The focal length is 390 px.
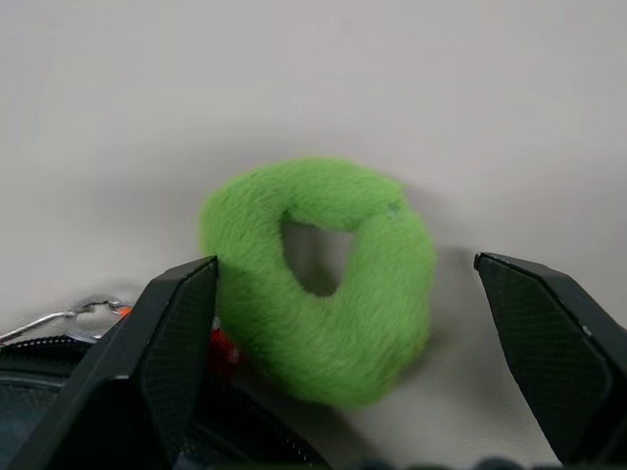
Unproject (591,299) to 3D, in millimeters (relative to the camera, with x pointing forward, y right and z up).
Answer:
(71, 51, -12)

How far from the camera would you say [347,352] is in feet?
0.304

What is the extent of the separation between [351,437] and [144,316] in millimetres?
69

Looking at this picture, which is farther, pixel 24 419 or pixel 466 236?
pixel 466 236

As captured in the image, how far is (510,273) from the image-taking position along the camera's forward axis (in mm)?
87

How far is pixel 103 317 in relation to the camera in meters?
0.115

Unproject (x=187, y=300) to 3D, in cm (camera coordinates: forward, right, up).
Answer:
(7.5, -2.5, -1.3)

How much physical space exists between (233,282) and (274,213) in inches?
0.86

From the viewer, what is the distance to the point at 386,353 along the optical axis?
9.2 cm

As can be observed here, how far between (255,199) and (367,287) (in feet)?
0.126

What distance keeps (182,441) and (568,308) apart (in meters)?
0.074

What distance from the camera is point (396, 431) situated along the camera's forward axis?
104 millimetres

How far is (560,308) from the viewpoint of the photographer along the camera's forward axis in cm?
6.9

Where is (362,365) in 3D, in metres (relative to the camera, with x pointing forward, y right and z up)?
(0.092, 0.012, -0.031)

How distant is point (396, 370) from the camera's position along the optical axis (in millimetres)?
94

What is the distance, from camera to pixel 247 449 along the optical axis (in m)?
0.082

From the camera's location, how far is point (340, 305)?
0.098m

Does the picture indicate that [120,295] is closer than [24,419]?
No

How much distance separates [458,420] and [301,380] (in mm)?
45
